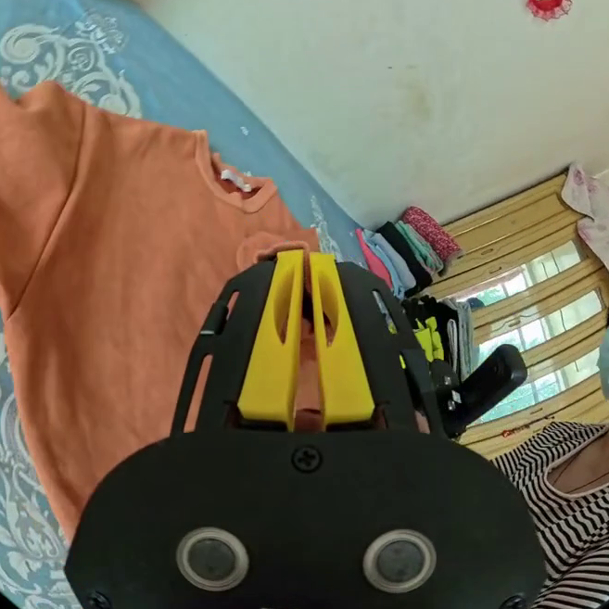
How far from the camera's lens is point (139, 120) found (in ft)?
1.052

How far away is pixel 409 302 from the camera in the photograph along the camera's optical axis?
1553mm

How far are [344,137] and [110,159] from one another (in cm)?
103.6

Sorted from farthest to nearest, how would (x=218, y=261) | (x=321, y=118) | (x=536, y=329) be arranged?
(x=536, y=329), (x=321, y=118), (x=218, y=261)

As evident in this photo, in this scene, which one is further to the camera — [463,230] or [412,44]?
[463,230]

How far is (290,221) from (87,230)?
0.566 metres

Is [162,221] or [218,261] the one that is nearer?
[162,221]

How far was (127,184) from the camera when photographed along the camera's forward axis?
12.42 inches

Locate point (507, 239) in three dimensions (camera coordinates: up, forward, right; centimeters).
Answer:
(50.3, 184.2, 181.0)

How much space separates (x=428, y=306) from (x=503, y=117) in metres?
1.222

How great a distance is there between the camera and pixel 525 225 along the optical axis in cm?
175.5

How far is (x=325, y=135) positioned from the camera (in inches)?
38.88

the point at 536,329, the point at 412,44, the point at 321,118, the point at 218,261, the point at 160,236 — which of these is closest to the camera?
the point at 160,236

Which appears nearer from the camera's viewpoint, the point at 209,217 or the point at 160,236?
the point at 160,236

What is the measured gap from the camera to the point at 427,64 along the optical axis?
2.178 feet

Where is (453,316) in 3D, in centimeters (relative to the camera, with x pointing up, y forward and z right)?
(-9.5, 138.9, 87.1)

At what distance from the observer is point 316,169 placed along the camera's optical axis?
1.191m

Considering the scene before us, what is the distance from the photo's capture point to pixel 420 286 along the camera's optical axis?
64.89 inches

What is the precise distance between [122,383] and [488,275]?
2.480 meters

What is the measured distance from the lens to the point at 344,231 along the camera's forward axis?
1422 millimetres

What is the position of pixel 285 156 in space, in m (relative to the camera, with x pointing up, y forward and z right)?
(0.598, 0.943, -0.078)

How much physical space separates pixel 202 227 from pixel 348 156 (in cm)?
100.4

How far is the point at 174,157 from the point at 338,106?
781 mm
